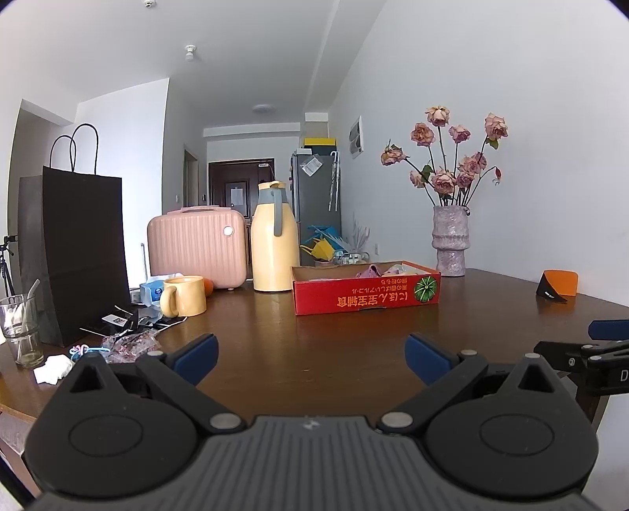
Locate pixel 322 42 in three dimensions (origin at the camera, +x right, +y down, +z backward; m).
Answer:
(0.094, -2.094, -2.221)

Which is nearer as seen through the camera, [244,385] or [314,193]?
[244,385]

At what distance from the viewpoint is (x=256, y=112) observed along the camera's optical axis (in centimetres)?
400.5

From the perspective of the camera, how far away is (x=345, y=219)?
333.9 centimetres

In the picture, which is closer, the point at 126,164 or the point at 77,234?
the point at 77,234

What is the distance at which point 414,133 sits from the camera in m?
0.795

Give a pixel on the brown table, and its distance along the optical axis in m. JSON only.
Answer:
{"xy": [315, 334], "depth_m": 0.488}

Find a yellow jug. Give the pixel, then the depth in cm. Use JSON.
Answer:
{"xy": [274, 243], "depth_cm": 80.4}

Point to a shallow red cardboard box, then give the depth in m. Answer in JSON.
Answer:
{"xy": [366, 293], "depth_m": 0.597}

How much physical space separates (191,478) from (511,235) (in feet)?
3.613

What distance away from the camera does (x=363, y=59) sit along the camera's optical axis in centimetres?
216.9

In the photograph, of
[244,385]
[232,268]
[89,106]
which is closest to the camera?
[244,385]

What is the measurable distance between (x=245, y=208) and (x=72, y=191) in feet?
15.620

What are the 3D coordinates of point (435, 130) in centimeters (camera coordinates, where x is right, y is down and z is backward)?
(62.1, -66.5, -128.5)

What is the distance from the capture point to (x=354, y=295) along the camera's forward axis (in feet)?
1.952

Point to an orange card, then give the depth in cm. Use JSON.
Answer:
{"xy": [558, 287], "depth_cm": 56.2}

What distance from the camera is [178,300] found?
0.585m

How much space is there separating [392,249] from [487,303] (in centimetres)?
144.3

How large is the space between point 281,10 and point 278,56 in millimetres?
780

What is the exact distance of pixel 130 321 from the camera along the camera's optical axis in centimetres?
44.7

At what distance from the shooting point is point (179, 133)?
10.547 ft
